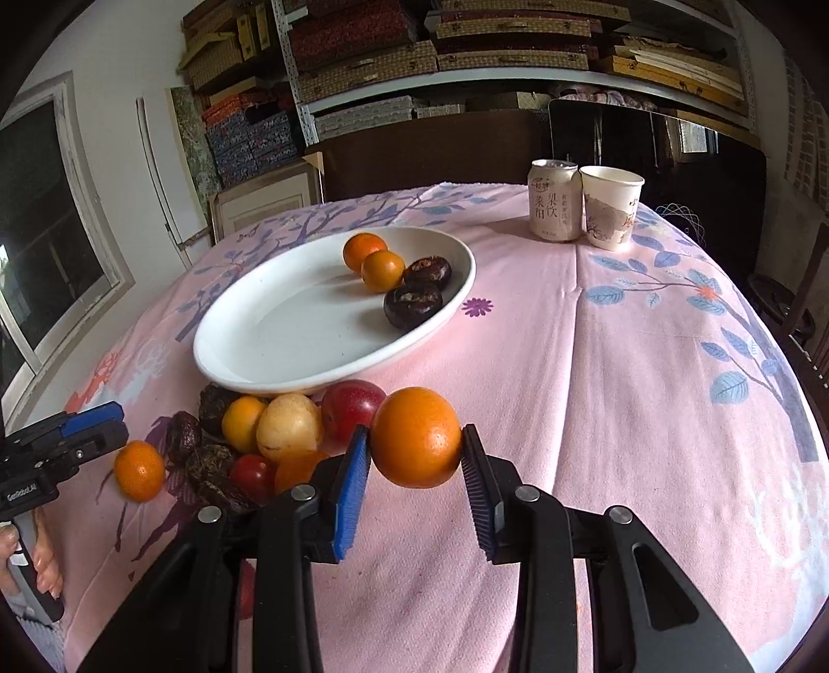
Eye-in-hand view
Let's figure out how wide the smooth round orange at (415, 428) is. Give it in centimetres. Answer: 3.3
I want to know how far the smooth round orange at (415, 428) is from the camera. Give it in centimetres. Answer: 10.8
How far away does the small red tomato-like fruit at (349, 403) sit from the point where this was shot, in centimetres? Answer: 16.2
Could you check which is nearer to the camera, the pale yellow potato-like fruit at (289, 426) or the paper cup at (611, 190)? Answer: pale yellow potato-like fruit
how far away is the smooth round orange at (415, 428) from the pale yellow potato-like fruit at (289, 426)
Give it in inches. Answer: 3.3
